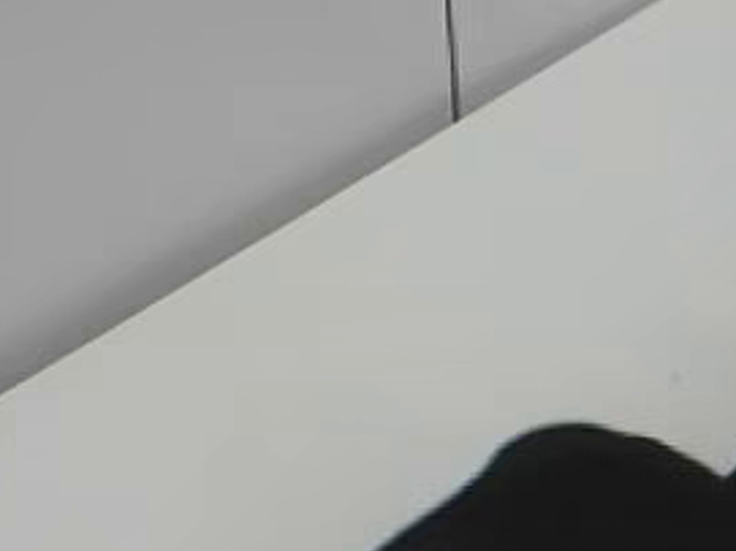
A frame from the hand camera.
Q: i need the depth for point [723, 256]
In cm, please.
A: 45.8 cm.
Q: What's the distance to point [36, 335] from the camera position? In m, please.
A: Somewhere near 0.459 m.
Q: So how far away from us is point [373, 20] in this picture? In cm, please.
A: Depth: 51.5 cm.
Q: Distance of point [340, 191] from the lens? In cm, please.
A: The depth is 53.5 cm.
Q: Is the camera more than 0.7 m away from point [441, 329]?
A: no
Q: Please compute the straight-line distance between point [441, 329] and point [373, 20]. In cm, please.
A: I get 13.9 cm.
